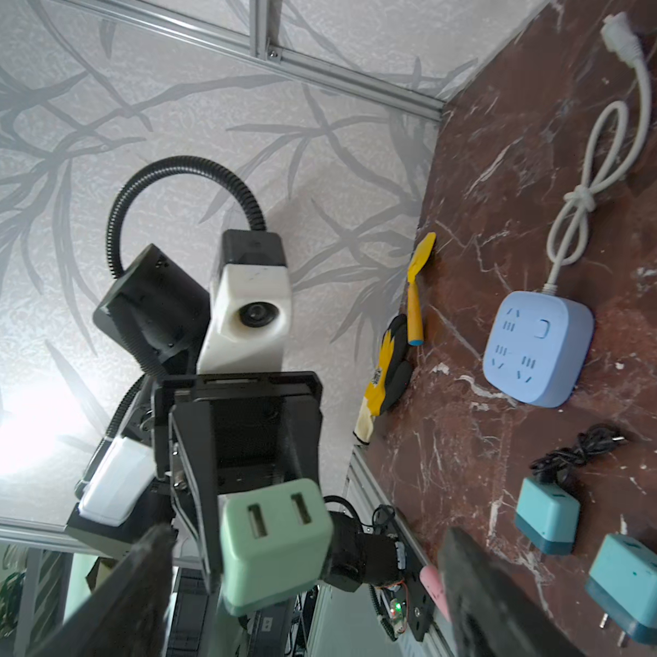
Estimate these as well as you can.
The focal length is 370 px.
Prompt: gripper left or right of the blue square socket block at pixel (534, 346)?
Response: Left

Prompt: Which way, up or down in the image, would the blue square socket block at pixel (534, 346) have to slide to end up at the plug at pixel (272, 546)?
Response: Down

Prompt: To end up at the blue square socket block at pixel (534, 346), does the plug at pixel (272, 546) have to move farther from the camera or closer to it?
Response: Farther

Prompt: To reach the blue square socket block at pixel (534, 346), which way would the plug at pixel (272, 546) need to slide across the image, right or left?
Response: Right

